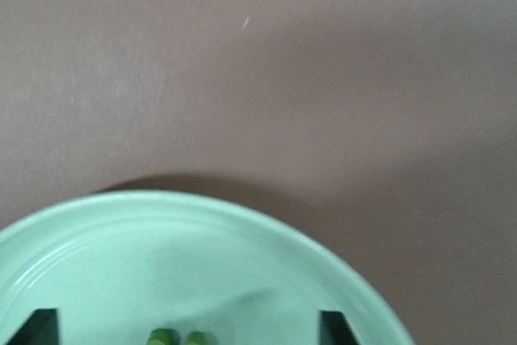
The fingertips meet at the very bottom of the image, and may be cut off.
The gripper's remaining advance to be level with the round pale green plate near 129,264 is 3cm.
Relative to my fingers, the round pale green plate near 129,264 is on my left.
